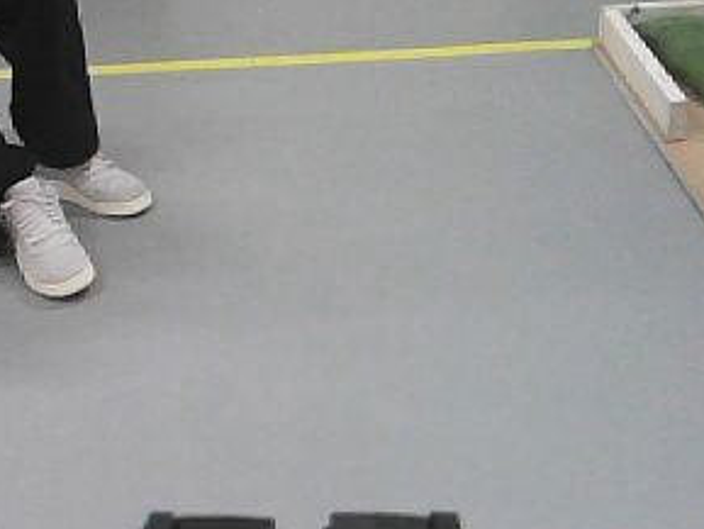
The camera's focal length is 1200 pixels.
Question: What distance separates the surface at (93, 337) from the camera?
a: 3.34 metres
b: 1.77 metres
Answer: b

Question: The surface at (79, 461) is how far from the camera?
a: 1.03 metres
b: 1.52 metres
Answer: b

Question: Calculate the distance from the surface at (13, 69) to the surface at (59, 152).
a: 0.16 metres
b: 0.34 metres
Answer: a

